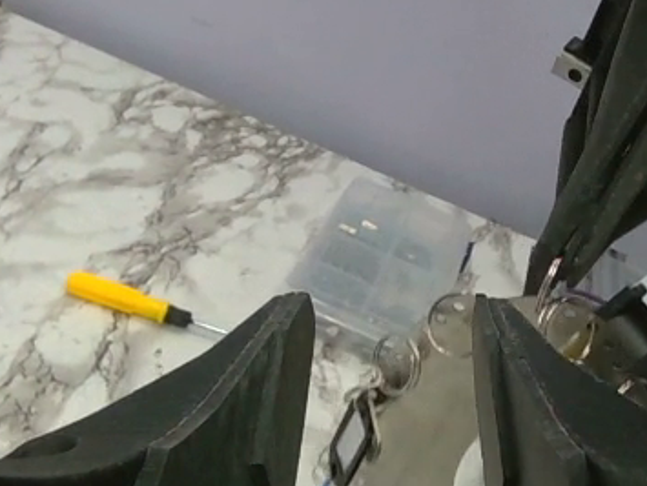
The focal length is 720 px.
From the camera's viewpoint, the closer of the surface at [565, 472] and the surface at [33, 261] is the surface at [565, 472].
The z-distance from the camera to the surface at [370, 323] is 61.2 centimeters.
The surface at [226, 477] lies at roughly 9.5 centimeters from the camera.
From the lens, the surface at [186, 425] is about 8.3 centimeters away.
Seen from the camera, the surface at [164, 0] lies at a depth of 85.9 centimeters.
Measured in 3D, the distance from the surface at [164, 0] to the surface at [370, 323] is 48.5 centimeters.
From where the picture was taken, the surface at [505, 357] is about 11.1 centimeters away.
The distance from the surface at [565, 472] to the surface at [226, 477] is 4.6 centimeters.
